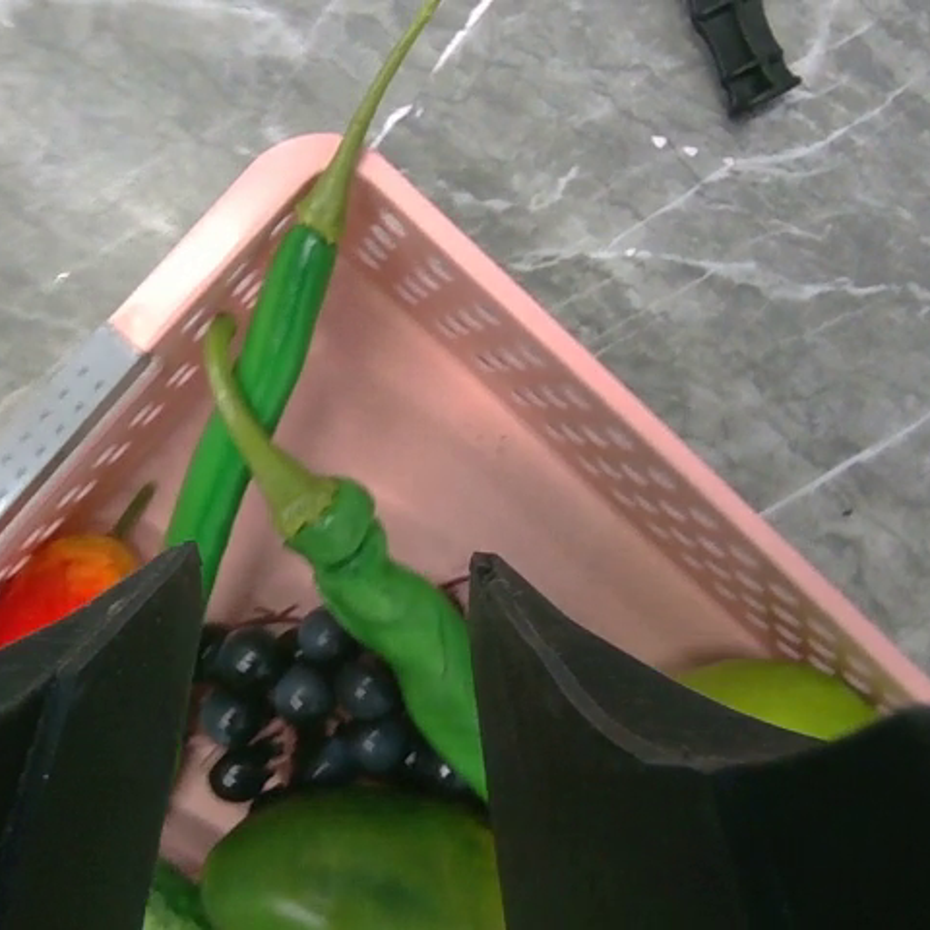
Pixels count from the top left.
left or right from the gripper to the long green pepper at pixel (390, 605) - Right
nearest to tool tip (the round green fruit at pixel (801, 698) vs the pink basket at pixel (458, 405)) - The pink basket
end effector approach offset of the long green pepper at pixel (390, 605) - 2.2 cm
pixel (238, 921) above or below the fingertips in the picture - Below
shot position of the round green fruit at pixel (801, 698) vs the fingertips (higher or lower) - Lower
